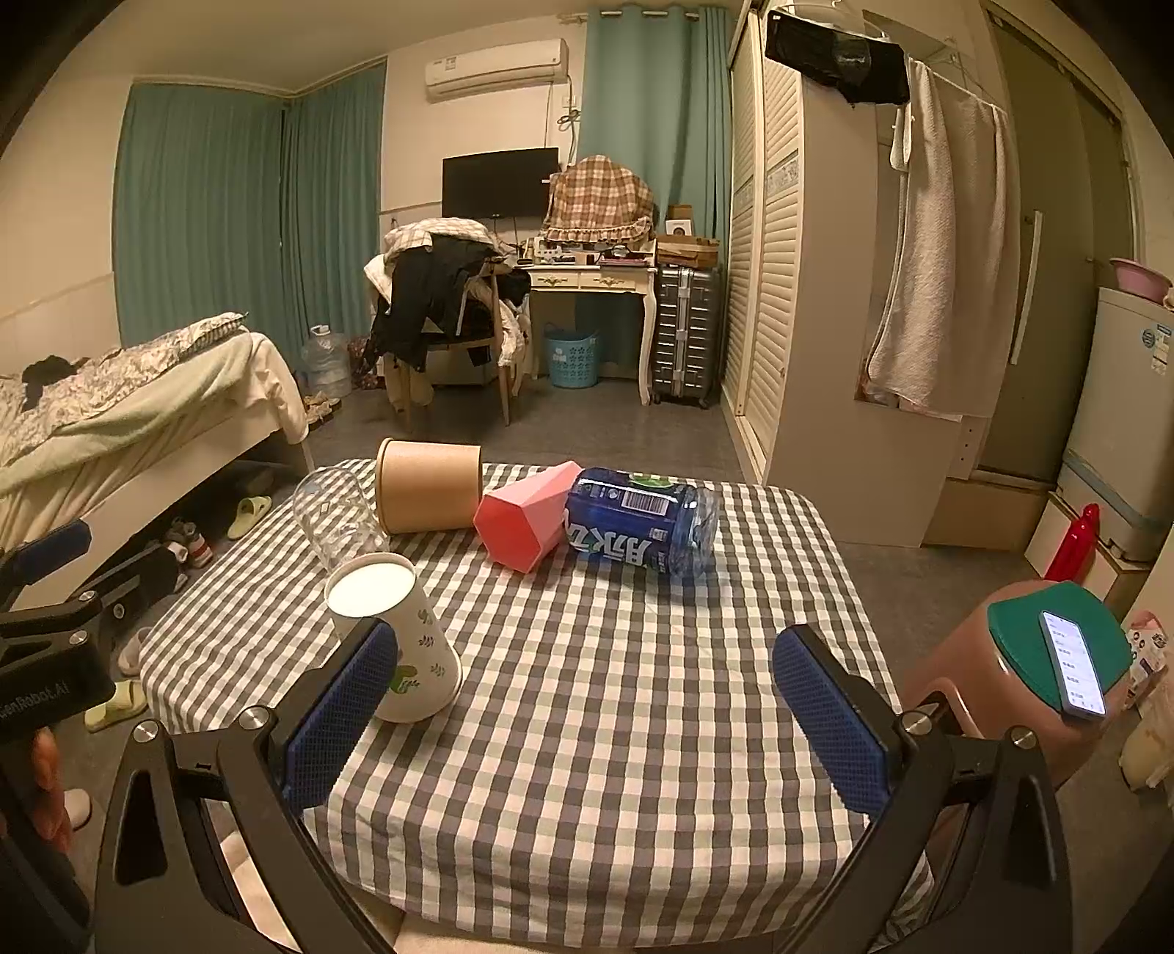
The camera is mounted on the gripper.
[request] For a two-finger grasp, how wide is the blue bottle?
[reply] roughly 0.066 m
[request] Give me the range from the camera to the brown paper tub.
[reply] Its depth is about 0.352 m.
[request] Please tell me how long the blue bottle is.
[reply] Around 0.112 m, longest side.
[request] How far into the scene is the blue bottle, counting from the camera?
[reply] Maybe 0.321 m.
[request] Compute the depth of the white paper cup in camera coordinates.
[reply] Approximately 0.216 m.
